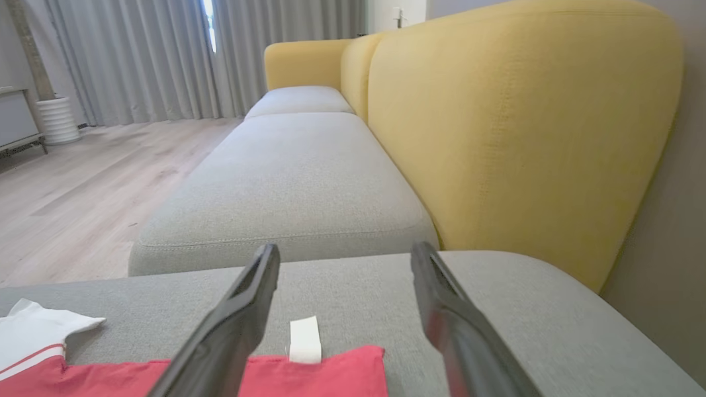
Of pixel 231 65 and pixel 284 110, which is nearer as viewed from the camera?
pixel 284 110

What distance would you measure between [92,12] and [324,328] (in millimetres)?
3971

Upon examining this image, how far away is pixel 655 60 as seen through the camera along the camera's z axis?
1.470 feet

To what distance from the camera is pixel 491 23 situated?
509 mm

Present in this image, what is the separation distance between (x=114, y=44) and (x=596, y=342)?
4046mm

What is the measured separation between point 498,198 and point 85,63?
13.125ft

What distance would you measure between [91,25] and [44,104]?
101.9cm

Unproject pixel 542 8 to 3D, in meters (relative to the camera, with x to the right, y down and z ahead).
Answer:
(0.252, -0.252, 0.455)

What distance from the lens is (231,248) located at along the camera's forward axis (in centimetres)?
53.1

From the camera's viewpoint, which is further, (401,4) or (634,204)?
(401,4)

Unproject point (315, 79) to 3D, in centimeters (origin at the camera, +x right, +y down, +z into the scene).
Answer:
(-28.8, -91.8, 259.2)

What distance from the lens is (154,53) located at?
3136 millimetres

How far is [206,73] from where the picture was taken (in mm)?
3270

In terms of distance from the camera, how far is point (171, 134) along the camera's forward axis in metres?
2.773

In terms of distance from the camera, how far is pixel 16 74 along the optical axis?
2.470 metres

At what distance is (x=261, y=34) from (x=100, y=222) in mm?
2528

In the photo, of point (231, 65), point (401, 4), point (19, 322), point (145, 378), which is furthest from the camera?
point (231, 65)

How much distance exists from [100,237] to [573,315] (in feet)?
4.876

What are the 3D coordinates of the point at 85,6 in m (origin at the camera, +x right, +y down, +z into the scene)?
(-2.423, -1.747, 2.905)

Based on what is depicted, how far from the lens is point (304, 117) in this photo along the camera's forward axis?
4.396 feet

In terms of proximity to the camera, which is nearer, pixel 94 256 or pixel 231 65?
pixel 94 256

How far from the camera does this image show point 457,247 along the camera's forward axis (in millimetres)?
584

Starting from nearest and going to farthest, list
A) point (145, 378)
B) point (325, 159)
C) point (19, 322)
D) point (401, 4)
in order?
point (145, 378)
point (19, 322)
point (325, 159)
point (401, 4)
